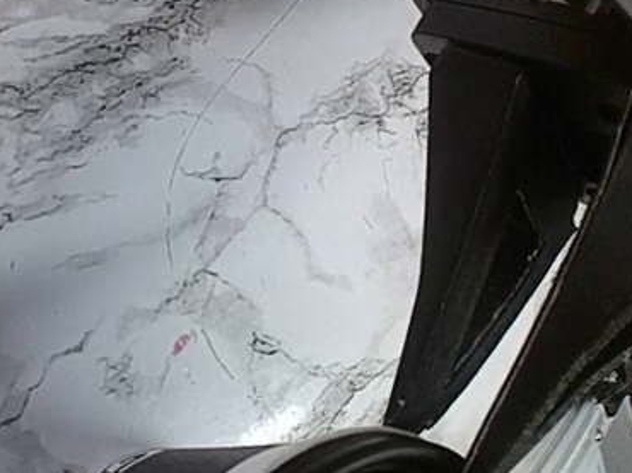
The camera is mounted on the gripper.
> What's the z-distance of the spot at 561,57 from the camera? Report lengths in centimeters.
Estimated at 9.6 cm.
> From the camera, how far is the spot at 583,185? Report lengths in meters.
Depth: 0.138 m.
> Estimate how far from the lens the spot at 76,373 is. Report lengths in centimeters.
Looks like 17.6 cm.
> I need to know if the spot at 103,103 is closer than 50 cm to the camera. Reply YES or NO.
YES
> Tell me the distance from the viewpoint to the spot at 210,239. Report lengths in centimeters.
It's roughly 22.0 cm from the lens.
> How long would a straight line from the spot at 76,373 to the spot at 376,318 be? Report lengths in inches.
Approximately 5.5 in.
